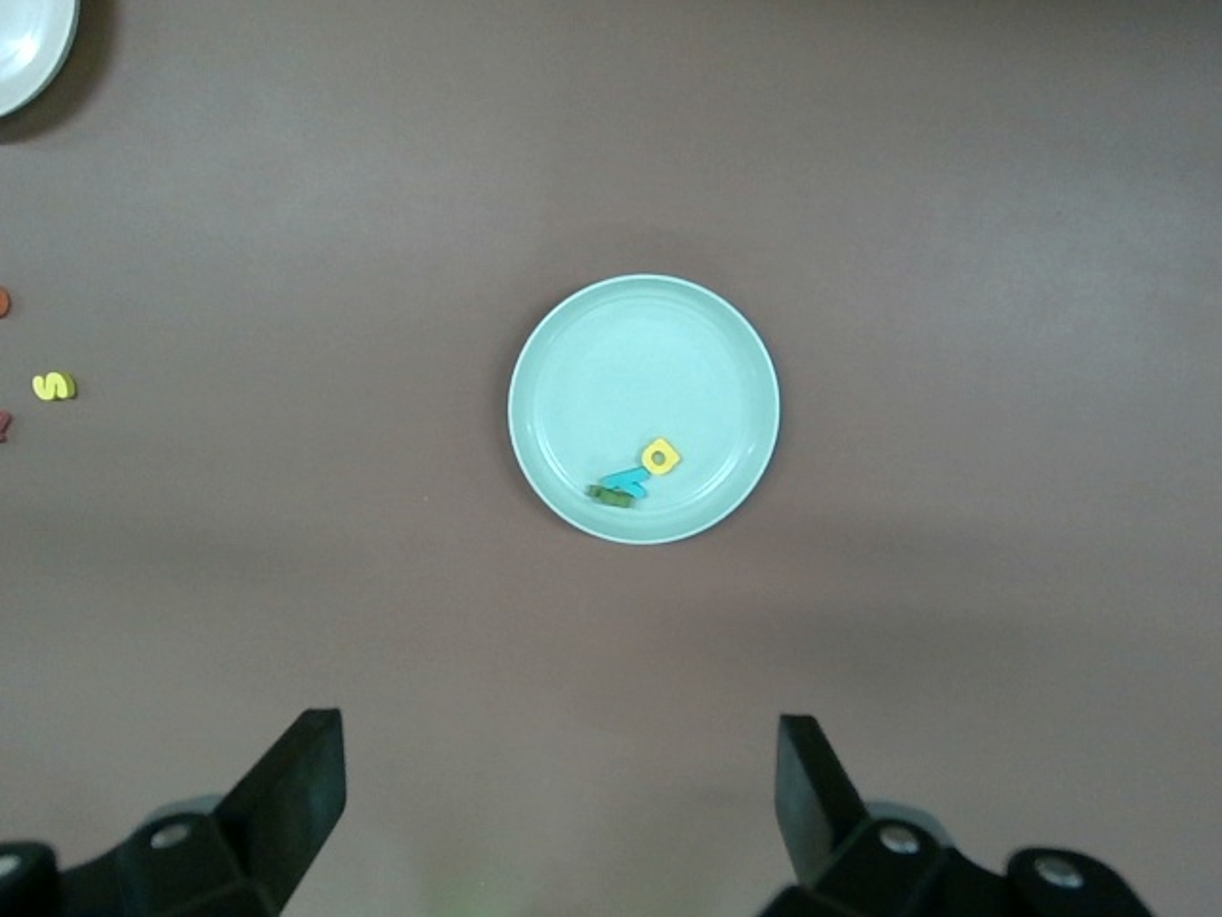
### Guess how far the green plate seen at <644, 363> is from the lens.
55.3 cm.

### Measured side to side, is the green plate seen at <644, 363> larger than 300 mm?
No.

